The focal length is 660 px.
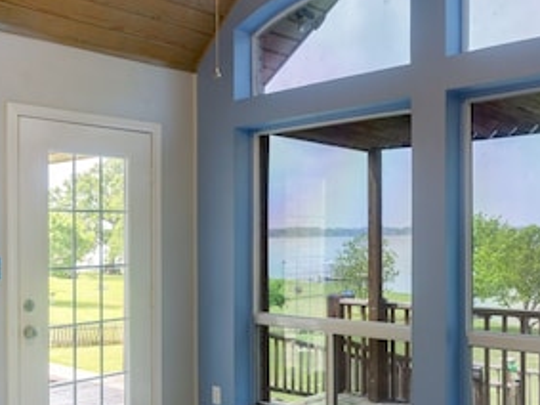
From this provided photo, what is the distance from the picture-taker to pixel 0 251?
332cm

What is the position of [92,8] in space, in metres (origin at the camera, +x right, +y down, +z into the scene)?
(-0.97, -1.04, 3.60)

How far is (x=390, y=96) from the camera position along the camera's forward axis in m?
3.55

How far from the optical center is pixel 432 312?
3354mm

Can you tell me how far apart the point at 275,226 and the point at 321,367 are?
0.93 m

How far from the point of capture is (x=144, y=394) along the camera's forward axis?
4.02 metres

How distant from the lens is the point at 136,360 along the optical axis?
398 cm

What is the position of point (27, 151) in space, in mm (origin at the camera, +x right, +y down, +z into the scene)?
(-1298, -267, 3470)

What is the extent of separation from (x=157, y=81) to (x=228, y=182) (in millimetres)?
782

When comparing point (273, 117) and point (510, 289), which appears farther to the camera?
point (273, 117)

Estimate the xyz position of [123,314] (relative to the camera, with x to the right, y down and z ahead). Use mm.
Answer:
(-896, 681, 3920)

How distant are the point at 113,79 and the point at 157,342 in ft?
5.40

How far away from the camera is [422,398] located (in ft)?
11.1

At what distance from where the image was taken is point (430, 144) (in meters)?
3.40

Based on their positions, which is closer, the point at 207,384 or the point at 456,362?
the point at 456,362

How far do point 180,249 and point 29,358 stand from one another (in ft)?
4.11

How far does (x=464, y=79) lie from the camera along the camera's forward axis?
10.9ft

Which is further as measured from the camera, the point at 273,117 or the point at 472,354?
the point at 273,117

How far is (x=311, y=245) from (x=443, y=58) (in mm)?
1329

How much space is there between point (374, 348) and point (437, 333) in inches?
21.8

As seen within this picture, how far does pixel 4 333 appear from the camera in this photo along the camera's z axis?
332cm
